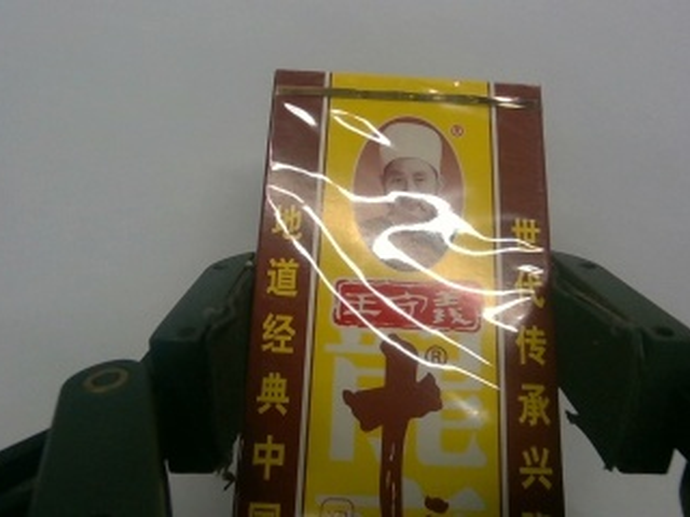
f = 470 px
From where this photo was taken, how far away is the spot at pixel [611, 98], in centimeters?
15.3 cm
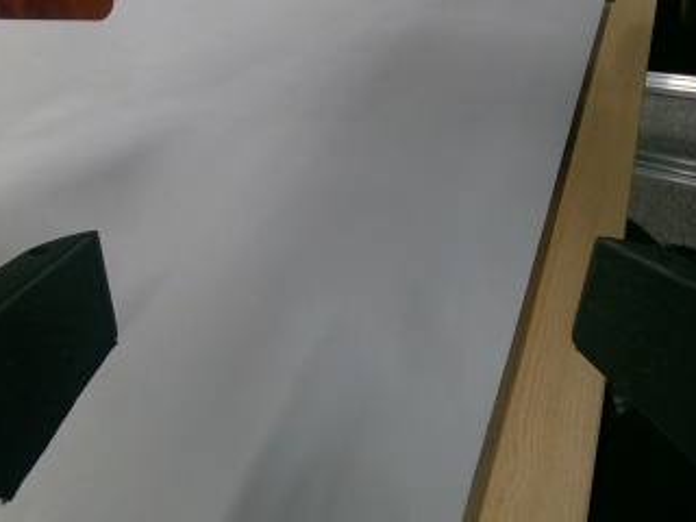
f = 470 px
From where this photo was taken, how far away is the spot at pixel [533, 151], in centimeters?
23.5 cm
